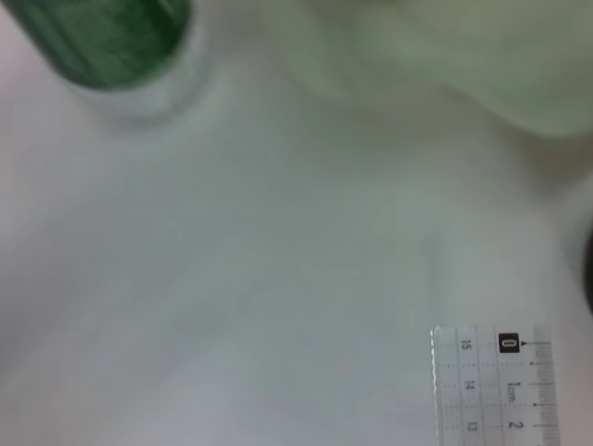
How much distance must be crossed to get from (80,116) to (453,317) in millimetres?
157

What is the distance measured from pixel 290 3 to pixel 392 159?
71 mm

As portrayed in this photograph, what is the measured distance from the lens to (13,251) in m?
0.285

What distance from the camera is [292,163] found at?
0.281m

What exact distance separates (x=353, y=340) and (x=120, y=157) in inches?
4.35

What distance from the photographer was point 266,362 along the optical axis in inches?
10.30

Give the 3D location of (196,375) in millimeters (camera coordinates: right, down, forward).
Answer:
(-34, 52, 263)

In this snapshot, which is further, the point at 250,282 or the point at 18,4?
the point at 250,282

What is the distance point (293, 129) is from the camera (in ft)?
0.936

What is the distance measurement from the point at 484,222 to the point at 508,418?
67 mm

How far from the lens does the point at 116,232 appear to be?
0.282 meters

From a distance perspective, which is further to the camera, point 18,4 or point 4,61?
point 4,61

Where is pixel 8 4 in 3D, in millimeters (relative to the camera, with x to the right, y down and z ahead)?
(-83, -63, 230)

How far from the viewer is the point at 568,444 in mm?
242

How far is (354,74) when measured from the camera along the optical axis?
0.289m

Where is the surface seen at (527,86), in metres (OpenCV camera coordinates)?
(0.082, -0.049, 0.274)

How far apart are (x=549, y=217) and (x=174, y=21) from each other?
0.142 meters

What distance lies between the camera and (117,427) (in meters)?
0.261

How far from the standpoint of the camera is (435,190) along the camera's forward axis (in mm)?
272

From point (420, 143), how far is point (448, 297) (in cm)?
5.7
